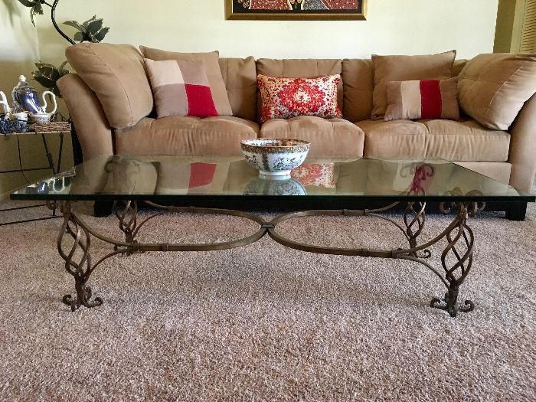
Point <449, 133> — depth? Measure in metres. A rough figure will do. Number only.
3.2
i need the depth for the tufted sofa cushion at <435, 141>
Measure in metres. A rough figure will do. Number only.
3.2
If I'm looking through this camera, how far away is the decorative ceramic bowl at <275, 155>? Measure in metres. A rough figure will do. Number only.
2.4
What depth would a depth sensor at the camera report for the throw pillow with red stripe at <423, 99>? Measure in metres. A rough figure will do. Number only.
3.5
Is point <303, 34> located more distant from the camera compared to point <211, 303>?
Yes.
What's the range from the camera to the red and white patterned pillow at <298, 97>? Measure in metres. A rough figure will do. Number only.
3.6
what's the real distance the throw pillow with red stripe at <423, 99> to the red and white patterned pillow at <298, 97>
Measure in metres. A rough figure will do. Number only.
0.7
